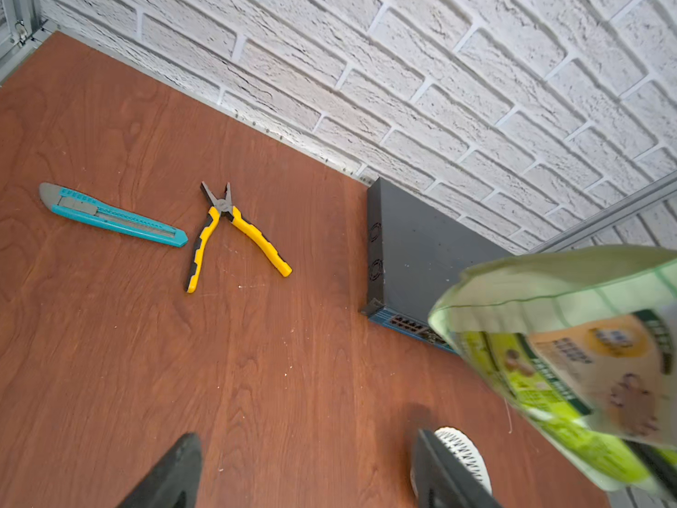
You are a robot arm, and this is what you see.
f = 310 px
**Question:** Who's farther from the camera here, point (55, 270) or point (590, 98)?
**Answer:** point (590, 98)

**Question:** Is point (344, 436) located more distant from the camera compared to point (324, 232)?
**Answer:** no

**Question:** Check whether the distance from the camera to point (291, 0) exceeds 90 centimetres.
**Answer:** no

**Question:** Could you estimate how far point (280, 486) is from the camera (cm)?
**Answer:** 31.8 centimetres

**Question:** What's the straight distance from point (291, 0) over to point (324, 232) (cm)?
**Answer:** 32.8 centimetres

